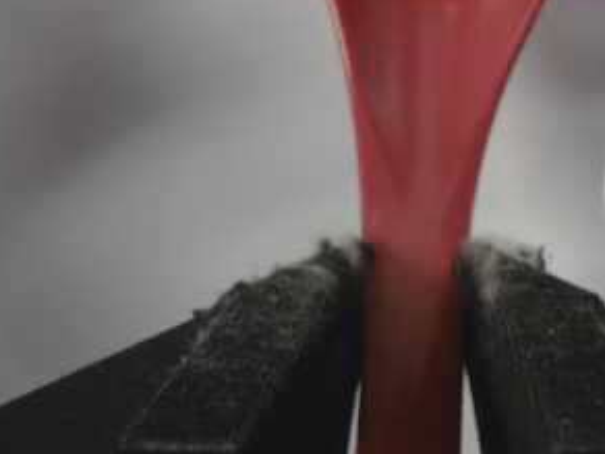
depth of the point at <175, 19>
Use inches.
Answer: Looks like 8.4 in.
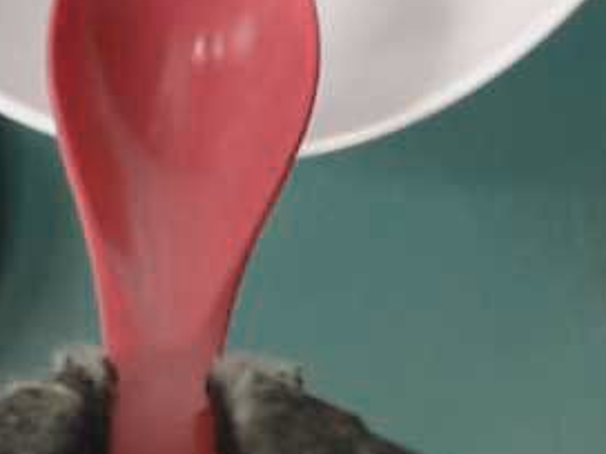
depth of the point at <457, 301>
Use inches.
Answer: Looks like 12.6 in.
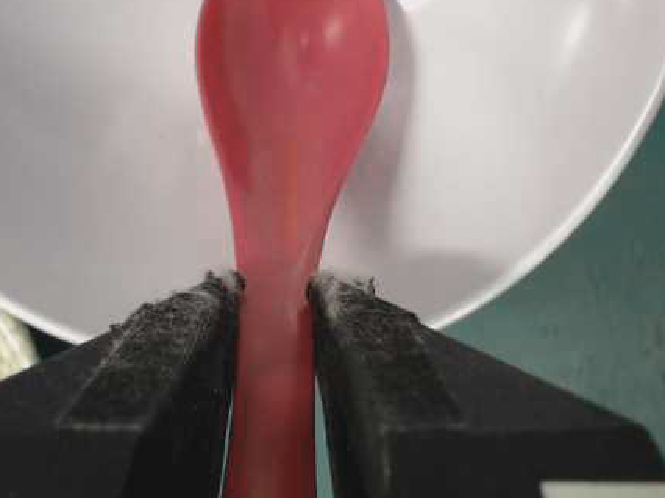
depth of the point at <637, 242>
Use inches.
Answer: Looks like 10.1 in.
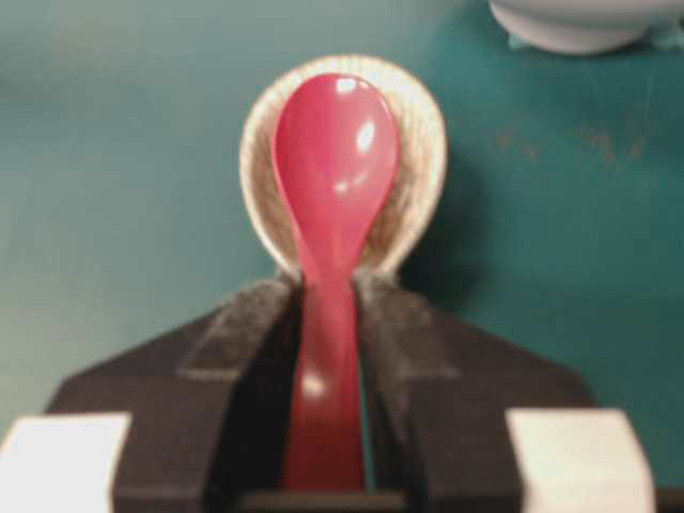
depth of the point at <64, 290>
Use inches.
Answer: Looks like 9.3 in.
